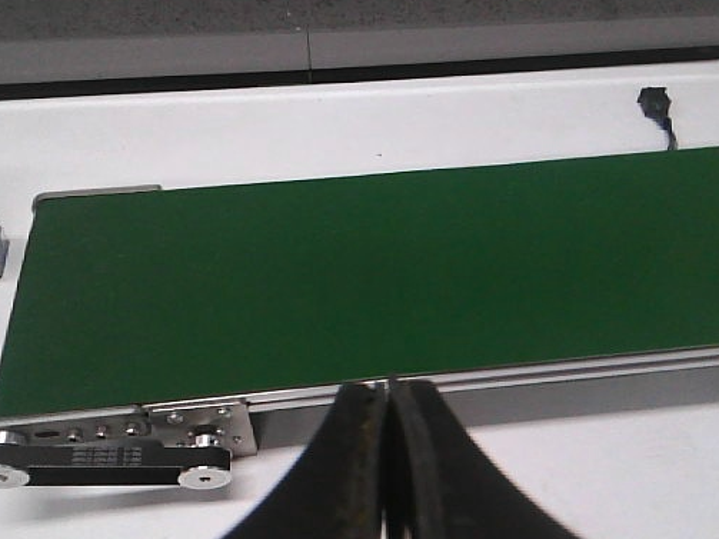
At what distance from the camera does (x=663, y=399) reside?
0.433m

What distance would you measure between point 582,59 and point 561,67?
0.79 inches

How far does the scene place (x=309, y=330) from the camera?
385 millimetres

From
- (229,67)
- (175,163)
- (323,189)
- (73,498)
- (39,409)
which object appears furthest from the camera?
(229,67)

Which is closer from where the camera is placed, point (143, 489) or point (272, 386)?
point (272, 386)

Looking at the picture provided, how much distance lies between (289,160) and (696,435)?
348mm

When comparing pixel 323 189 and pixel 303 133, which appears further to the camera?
pixel 303 133

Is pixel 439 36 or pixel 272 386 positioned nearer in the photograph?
pixel 272 386

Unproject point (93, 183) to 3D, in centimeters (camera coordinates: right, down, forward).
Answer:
(-20.3, -6.5, 54.5)

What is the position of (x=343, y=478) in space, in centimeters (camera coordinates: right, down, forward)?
(-0.2, 2.5, 8.4)

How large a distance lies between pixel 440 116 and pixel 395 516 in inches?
20.27

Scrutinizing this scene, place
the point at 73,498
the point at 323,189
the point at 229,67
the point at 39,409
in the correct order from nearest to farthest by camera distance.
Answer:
1. the point at 39,409
2. the point at 73,498
3. the point at 323,189
4. the point at 229,67

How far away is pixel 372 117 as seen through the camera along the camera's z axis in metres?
0.588

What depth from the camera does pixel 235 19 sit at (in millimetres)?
557

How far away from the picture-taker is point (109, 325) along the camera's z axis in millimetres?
388

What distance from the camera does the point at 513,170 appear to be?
0.455m

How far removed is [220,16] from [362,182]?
0.677ft

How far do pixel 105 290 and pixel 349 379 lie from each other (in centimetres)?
15.0

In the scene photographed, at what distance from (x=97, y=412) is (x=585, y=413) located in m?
0.279

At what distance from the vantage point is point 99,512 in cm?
39.6

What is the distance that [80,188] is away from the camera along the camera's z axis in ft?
1.778

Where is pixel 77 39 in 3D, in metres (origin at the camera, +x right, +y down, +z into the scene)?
(-0.222, -0.182, 0.565)

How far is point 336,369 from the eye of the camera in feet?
1.214
